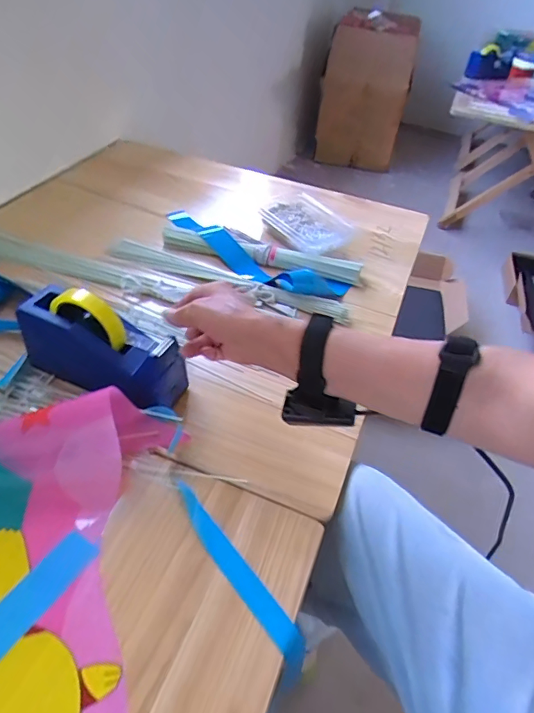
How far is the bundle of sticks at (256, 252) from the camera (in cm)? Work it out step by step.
Endpoints: (163, 232), (362, 274)
True size ≈ 36.3 cm
Size in the image = √((362 − 163)² + (274 − 232)²) = 203 px
Focal length ≈ 470 px
Distance = focal length × true size ÷ size in the image = 470 × 36.3 ÷ 203 = 84.0 cm
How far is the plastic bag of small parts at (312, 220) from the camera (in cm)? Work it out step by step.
Endpoints: (272, 198), (342, 247)
True size ≈ 16.5 cm
Size in the image = √((342 − 272)² + (247 − 198)²) = 85 px
Distance = focal length × true size ÷ size in the image = 470 × 16.5 ÷ 85 = 91.2 cm
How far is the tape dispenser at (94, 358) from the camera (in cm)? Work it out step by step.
Endpoints: (16, 312), (186, 390)
True size ≈ 23.0 cm
Size in the image = √((186 − 16)² + (390 − 312)²) = 187 px
Distance = focal length × true size ÷ size in the image = 470 × 23.0 ÷ 187 = 57.8 cm
